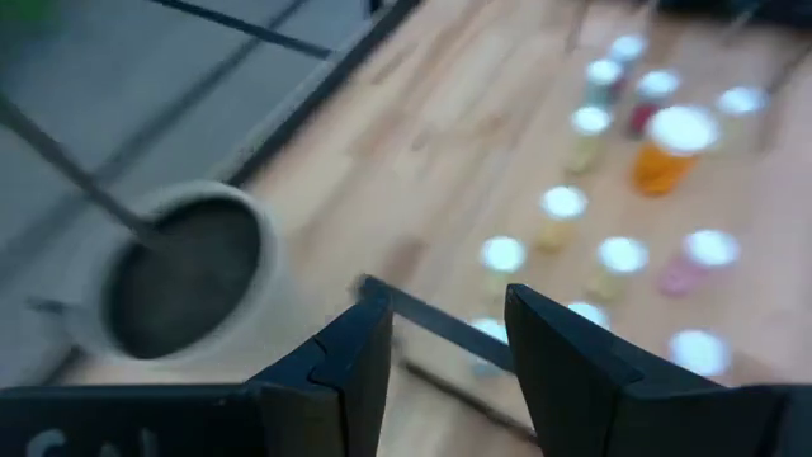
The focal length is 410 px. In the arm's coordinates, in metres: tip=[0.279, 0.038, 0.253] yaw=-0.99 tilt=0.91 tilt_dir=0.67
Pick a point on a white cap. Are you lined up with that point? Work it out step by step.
White cap: at (503, 254)
Spot straight below the gripper: (463, 425)
Gap right in the image ≈ 0.036 m
Gap up in the image ≈ 0.095 m
Image right, in the arm's axes = (cos(yaw), sin(yaw)) = (cos(-0.99), sin(-0.99)) = (0.549, -0.836)
Image up, in the arm's axes = (-sin(yaw), cos(yaw)) = (0.836, 0.549)
Move = gap right × image right + gap up × image up = 0.036 × (0.549, -0.836) + 0.095 × (0.836, 0.549) = (0.099, 0.022) m
New position = tip + move = (0.279, 0.038) + (0.099, 0.022) = (0.378, 0.060) m
Length of the move = √(0.099² + 0.022²) = 0.101 m
Lined up (within 0.02 m)? 0.101 ≥ 0.02, so no
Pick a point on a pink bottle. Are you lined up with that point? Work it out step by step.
Pink bottle: at (708, 253)
Spot straight below the gripper: (463, 425)
Gap right in the image ≈ 0.170 m
Gap up in the image ≈ 0.088 m
Image right, in the arm's axes = (cos(yaw), sin(yaw)) = (cos(-0.99), sin(-0.99)) = (0.549, -0.836)
Image up, in the arm's axes = (-sin(yaw), cos(yaw)) = (0.836, 0.549)
Move = gap right × image right + gap up × image up = 0.170 × (0.549, -0.836) + 0.088 × (0.836, 0.549) = (0.167, -0.094) m
New position = tip + move = (0.279, 0.038) + (0.167, -0.094) = (0.446, -0.056) m
Length of the move = √(0.167² + (-0.094)²) = 0.192 m
Lined up (within 0.02 m)? 0.192 ≥ 0.02, so no
